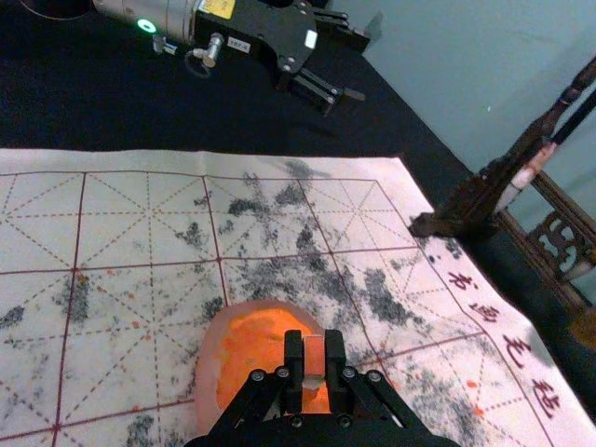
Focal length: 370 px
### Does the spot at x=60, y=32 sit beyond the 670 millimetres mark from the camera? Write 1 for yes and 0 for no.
0

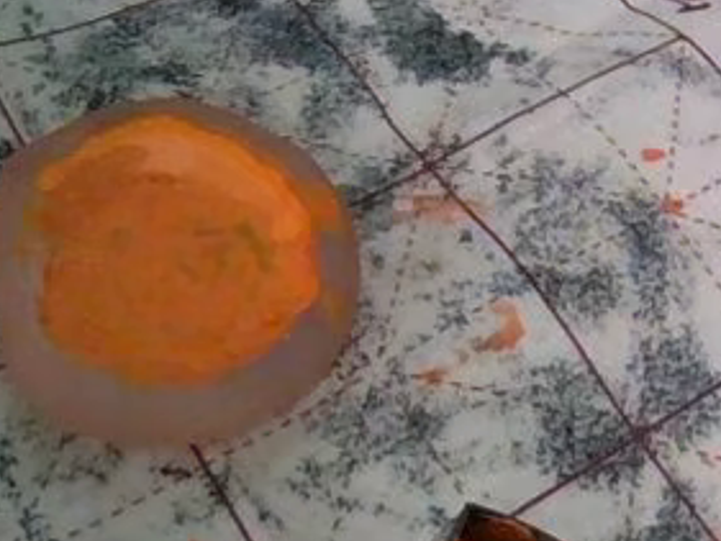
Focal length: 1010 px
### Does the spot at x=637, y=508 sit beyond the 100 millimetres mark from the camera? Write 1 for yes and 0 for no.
1

